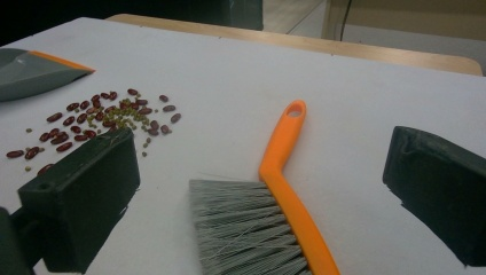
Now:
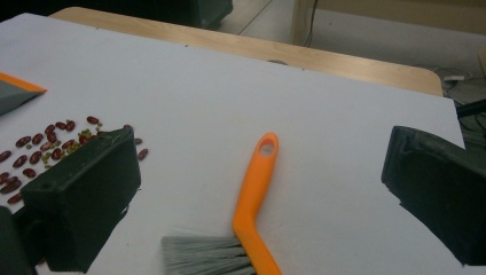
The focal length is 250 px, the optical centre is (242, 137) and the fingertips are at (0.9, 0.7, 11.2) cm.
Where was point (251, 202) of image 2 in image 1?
[278, 153]
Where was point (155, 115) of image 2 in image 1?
[188, 88]
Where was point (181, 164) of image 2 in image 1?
[211, 125]
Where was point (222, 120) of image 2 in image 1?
[252, 92]
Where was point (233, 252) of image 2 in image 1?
[258, 193]
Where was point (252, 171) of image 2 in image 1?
[280, 128]
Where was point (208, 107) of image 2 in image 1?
[237, 82]
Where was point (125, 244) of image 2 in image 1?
[155, 188]
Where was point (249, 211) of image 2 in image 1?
[276, 160]
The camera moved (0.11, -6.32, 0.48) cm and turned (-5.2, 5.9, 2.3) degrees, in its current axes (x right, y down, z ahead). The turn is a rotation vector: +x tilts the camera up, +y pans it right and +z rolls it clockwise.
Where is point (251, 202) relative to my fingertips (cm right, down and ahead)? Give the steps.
Same point in image 1: (278, 153)
Lens distortion: small
With the camera's turn undone = (278, 153) rotated by (5.2, -5.9, -2.3) degrees = (252, 129)
Shift in y = 129 - 202 = -73 px
Pixels from centre = 129 - 137 = -8 px
Depth = (focal length · move down - pixels from centre · move ahead) / shift = (250 · (-6.32) - (-8) · 0.48) / (-73) = (-1580 - (-3.84)) / (-73) = -1576.16 / (-73) = 21.6 cm
Right of the camera = (x - centre x) · depth / focal length = (251 - 242) · 21.6 / 250 = 0.8 cm
Down from the camera = (y - centre y) · depth / focal length = (202 - 137) · 21.6 / 250 = 5.6 cm
From the fingertips = (right, down, depth) - fingertips = (0.8, 5.6, 21.6) - (0.9, 0.7, 11.2) = (-0.1, 4.9, 10.4) cm
If I closed now, would that point be between the fingertips? no
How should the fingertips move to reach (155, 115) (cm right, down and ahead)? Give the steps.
Same point in image 1: (188, 88)
Lens distortion: small
With the camera's turn undone = (188, 88) rotated by (5.2, -5.9, -2.3) degrees = (156, 65)
Shift in y = 65 - 115 = -50 px
Pixels from centre = 65 - 137 = -72 px
Depth = (focal length · move down - pixels from centre · move ahead) / shift = (250 · (-6.32) - (-72) · 0.48) / (-50) = (-1580 - (-34.56)) / (-50) = -1545.44 / (-50) = 30.9 cm
Right of the camera = (x - centre x) · depth / focal length = (155 - 242) · 30.9 / 250 = -10.8 cm
Down from the camera = (y - centre y) · depth / focal length = (115 - 137) · 30.9 / 250 = -2.7 cm
From the fingertips = (right, down, depth) - fingertips = (-10.8, -2.7, 30.9) - (0.9, 0.7, 11.2) = (-11.7, -3.4, 19.7) cm
If I closed now, would that point be between the fingertips? no
